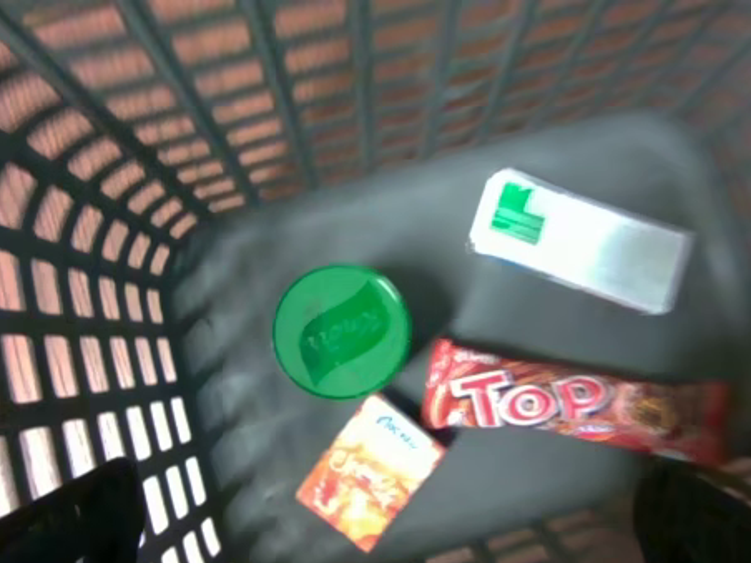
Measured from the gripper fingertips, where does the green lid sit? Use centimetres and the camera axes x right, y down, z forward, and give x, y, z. (-1.9, -2.3, 15.7)
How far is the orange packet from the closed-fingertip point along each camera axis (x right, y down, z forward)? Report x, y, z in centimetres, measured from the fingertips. (-0.2, 5.5, 20.5)
